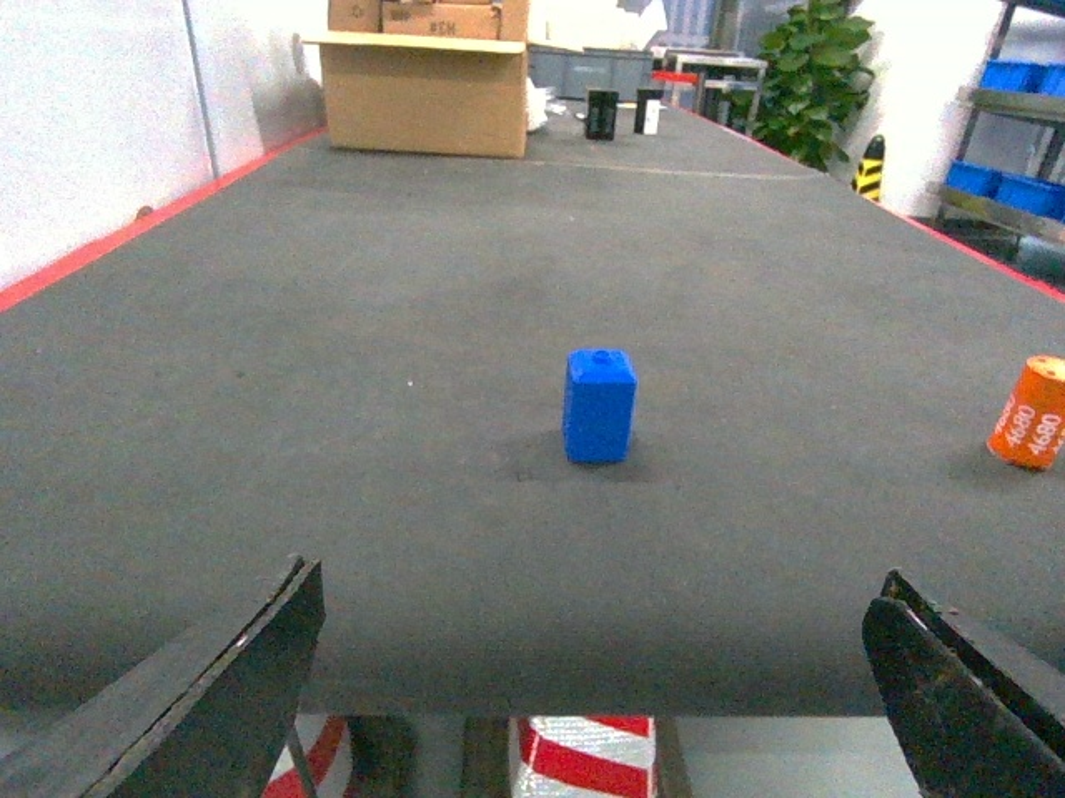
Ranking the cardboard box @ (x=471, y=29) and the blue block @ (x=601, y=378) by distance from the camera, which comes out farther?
cardboard box

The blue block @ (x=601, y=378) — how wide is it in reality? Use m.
0.050

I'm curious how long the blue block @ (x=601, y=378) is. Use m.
0.086

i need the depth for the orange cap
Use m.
0.515

